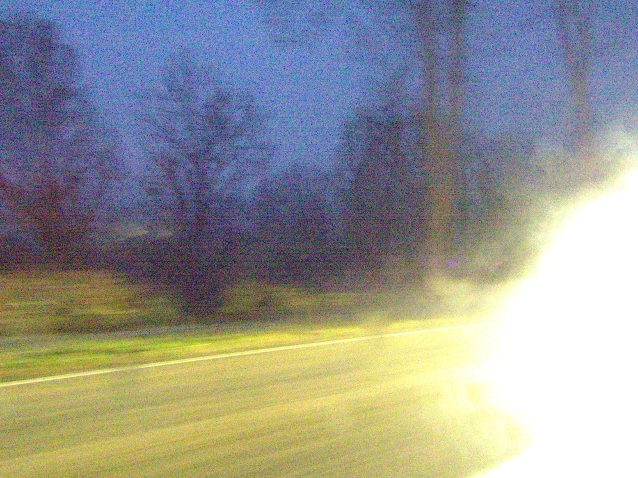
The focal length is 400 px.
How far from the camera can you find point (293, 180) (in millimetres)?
45837

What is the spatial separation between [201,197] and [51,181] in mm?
11825

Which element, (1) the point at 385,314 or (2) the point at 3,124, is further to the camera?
(2) the point at 3,124

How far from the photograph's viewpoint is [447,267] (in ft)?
48.6

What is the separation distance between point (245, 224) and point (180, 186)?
6481 millimetres

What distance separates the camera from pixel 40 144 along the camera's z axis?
30050mm

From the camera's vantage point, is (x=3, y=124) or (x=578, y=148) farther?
(x=3, y=124)

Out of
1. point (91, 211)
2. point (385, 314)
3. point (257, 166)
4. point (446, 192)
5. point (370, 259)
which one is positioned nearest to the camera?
point (385, 314)

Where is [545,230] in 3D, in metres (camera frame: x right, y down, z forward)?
(10.64, -0.37, 18.92)

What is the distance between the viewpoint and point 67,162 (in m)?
35.7

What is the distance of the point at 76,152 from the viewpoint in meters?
38.8

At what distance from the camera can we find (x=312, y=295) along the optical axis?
11.5 metres

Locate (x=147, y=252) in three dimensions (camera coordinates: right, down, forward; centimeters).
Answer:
(-1488, 116, 3521)

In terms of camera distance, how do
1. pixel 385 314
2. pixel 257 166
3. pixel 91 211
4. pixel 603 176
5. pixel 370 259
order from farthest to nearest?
pixel 370 259 > pixel 257 166 > pixel 91 211 > pixel 603 176 > pixel 385 314

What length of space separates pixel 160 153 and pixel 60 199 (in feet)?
41.1

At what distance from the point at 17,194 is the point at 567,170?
3643cm

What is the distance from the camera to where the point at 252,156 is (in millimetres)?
37234

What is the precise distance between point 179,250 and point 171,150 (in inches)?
396

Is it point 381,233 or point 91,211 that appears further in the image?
point 381,233

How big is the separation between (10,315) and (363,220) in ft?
129

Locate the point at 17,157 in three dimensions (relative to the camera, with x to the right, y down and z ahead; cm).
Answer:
(-2159, -562, 2915)

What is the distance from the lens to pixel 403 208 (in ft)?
155

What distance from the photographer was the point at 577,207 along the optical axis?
58.6 feet
